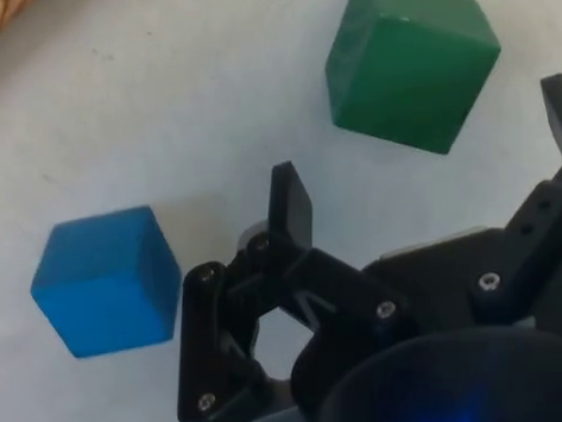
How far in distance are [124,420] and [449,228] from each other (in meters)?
0.25

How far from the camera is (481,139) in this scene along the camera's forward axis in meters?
0.35

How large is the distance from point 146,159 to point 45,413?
0.690 feet

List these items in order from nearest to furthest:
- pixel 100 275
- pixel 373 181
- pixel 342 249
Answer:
pixel 100 275, pixel 373 181, pixel 342 249

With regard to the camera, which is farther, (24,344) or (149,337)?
(24,344)

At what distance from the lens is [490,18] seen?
0.31m

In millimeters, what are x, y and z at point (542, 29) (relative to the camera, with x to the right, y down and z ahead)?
(113, -79, 313)

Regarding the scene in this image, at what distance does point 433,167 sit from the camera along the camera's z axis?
14.02 inches

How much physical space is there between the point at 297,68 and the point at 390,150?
63mm

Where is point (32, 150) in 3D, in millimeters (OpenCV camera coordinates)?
(-115, -28, 346)

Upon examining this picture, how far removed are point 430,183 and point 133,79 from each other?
15.2 cm

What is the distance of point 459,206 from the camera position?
0.37 meters

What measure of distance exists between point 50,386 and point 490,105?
0.31 m

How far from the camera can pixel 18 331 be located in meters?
0.42

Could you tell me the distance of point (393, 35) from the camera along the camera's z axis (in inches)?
9.45

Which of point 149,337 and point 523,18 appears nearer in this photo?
point 523,18

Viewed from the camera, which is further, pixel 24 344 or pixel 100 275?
pixel 24 344

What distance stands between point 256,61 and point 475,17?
0.10 meters

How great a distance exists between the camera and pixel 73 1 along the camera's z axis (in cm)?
30.2

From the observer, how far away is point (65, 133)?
34.1cm

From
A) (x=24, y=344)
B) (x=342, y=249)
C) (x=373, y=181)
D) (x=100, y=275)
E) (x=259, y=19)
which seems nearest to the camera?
(x=259, y=19)

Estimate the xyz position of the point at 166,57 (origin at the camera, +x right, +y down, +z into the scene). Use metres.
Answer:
(-0.049, -0.066, 0.318)

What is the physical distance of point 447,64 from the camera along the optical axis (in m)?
0.25
